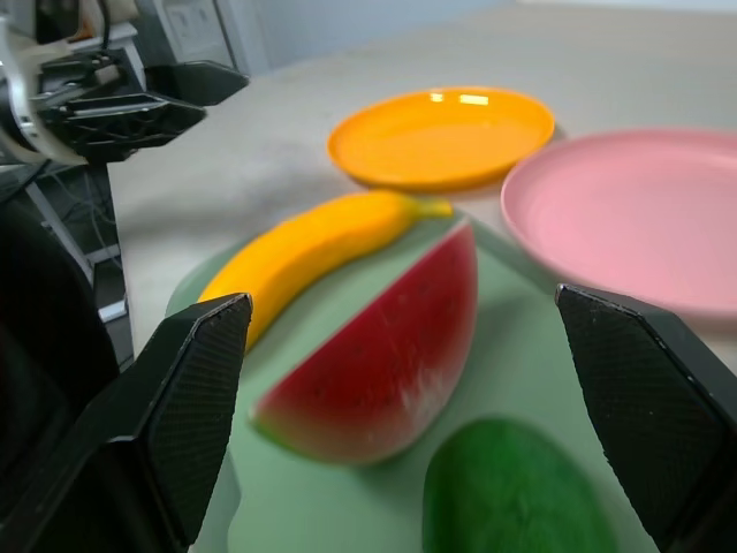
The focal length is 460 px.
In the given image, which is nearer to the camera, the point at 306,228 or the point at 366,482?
the point at 366,482

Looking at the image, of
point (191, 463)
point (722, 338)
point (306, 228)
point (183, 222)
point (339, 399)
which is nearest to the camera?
point (191, 463)

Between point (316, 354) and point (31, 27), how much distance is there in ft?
0.847

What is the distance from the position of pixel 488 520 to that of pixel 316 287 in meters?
0.161

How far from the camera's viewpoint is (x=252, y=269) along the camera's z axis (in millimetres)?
246

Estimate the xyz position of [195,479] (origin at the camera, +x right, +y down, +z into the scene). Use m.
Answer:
(-0.026, 0.031, 0.069)

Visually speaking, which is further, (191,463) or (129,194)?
(129,194)

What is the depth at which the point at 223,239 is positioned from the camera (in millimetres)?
339

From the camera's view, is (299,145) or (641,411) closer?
(641,411)

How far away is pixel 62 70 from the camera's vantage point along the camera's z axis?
25.2cm

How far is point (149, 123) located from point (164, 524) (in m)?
0.245

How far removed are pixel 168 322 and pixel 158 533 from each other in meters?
0.033

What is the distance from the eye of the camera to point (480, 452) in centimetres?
14.8

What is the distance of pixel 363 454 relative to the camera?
0.151 meters

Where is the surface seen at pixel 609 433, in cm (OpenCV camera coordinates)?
(4.4, 2.8, 8.0)

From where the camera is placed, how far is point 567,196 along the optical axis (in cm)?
28.5

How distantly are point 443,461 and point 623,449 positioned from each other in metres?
0.087

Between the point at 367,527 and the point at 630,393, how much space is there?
0.111 meters

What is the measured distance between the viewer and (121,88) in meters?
0.260

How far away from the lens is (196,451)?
0.227ft

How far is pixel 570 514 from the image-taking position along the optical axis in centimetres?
12.6

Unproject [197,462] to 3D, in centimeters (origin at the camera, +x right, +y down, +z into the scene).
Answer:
(-2.6, 2.9, 7.0)

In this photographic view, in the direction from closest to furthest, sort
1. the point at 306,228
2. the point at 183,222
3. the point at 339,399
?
the point at 339,399
the point at 306,228
the point at 183,222
